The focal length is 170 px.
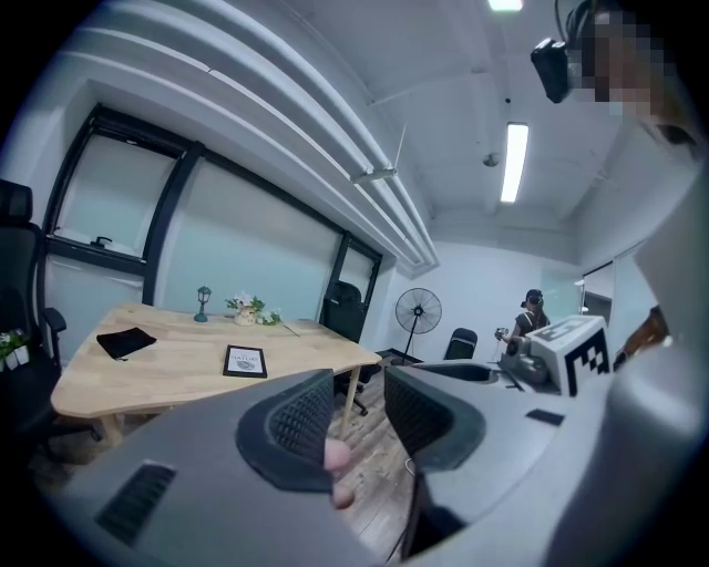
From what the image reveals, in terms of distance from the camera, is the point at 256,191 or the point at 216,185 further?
the point at 256,191

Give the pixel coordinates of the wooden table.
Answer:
[166,377]

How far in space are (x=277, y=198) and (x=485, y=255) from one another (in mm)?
3335

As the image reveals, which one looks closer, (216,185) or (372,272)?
(216,185)

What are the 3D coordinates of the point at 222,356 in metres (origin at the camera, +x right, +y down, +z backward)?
(-0.519, 0.273, -0.500)

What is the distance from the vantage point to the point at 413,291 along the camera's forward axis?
2875mm

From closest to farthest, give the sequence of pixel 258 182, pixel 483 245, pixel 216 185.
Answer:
pixel 216 185 < pixel 258 182 < pixel 483 245

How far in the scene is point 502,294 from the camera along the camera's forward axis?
2325 mm

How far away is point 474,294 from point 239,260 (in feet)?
11.121

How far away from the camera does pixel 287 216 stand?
143.5 centimetres

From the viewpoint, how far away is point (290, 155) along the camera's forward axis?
0.982 m

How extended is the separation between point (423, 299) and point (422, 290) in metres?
0.157

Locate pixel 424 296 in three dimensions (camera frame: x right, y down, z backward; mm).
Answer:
(1170, 201, -2778)

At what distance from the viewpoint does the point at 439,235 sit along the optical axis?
10.362 feet

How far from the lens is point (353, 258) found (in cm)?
227.9

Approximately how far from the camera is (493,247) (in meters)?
2.519

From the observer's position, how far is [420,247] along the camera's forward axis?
2.443 metres

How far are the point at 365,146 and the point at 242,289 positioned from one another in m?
1.424

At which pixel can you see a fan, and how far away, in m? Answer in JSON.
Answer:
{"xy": [417, 312], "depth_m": 2.785}
